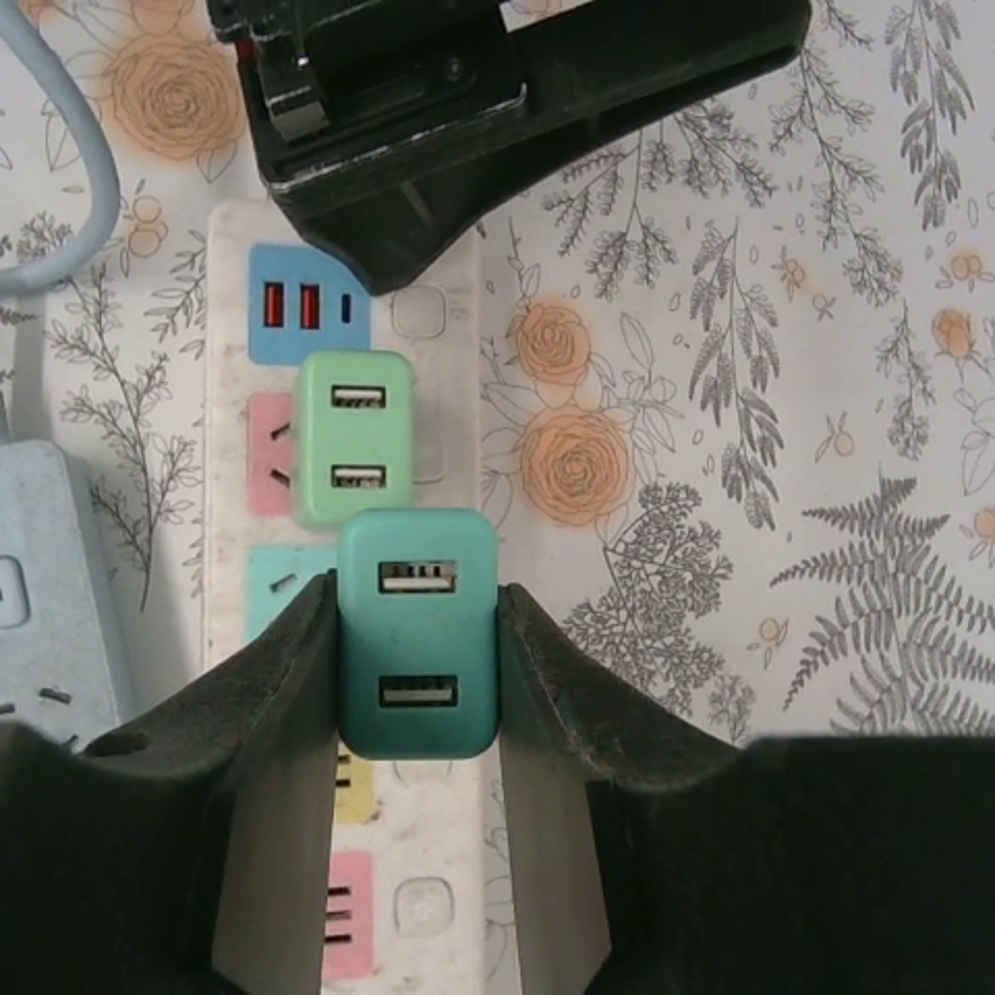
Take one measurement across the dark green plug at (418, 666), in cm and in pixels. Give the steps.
Real span ≈ 4.0 cm
Edge pixels: (418, 510), (418, 759)
Span in the image = 759 - 510 = 249 px
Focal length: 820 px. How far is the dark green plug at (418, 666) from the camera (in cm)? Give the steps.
Distance = focal length * real span / span in the image = 820 * 4.0 / 249 = 13.2 cm
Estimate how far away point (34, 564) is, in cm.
21.2
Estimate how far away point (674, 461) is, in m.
0.281
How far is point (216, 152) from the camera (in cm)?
25.6
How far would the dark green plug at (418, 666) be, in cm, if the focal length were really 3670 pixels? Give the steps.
Distance = focal length * real span / span in the image = 3670 * 4.0 / 249 = 59.0 cm
